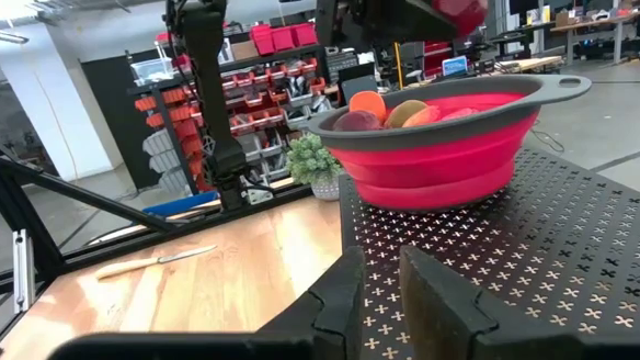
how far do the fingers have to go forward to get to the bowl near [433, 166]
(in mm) 143 millimeters
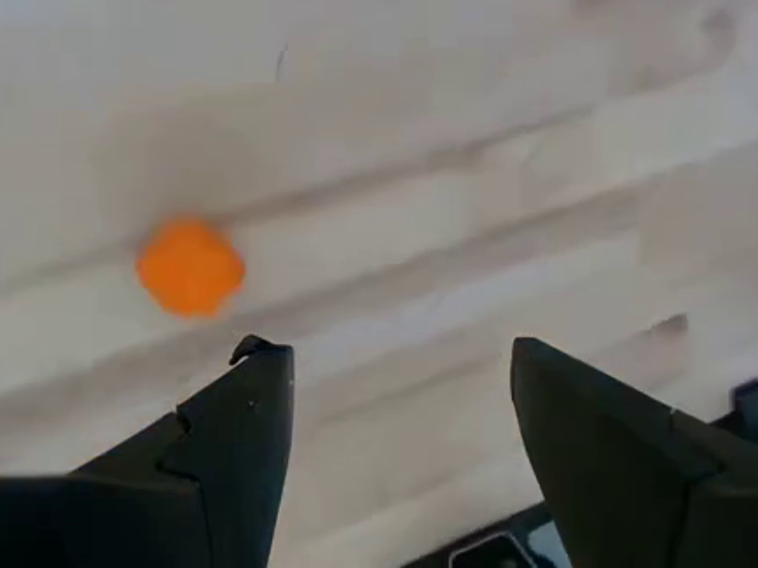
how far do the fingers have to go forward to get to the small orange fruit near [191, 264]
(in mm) 114 millimeters
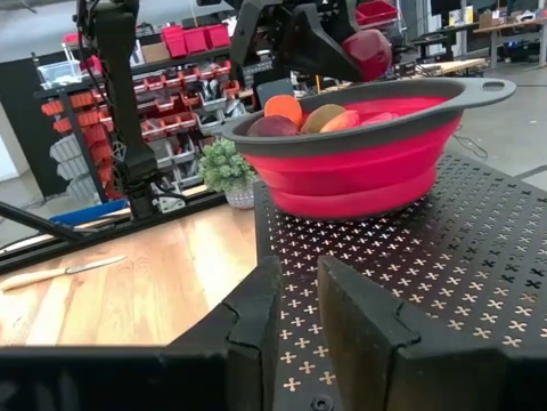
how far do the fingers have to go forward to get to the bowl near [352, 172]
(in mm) 142 millimeters
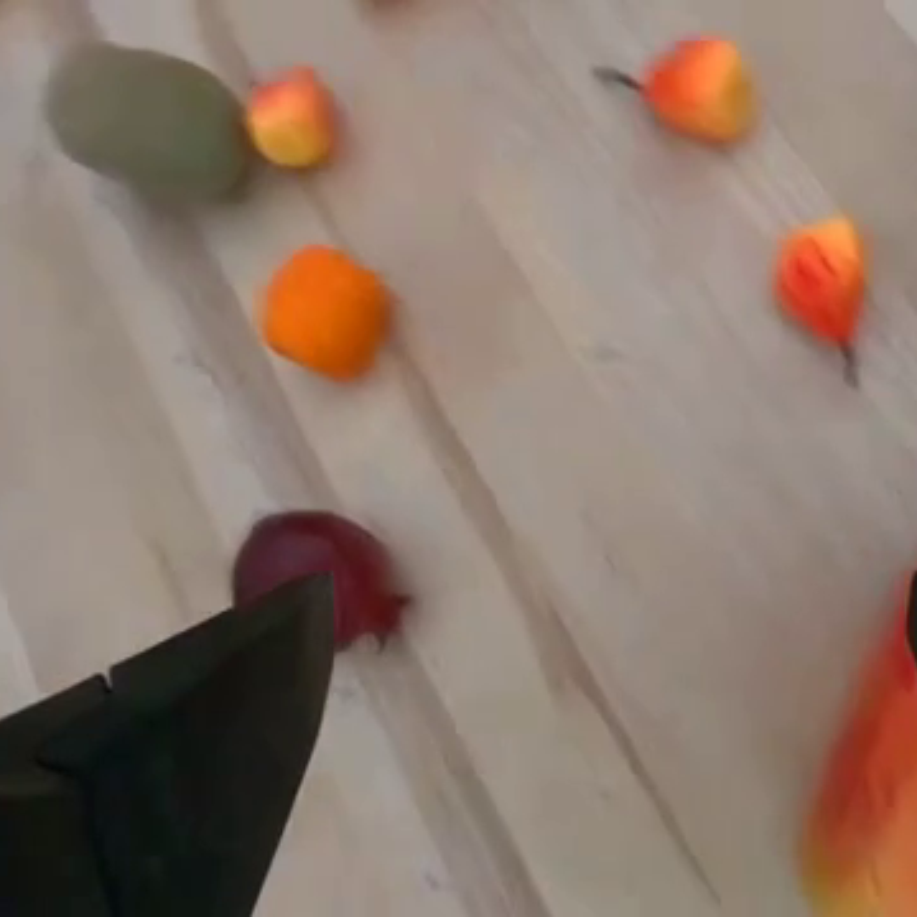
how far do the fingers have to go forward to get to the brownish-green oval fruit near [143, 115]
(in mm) 204 millimeters
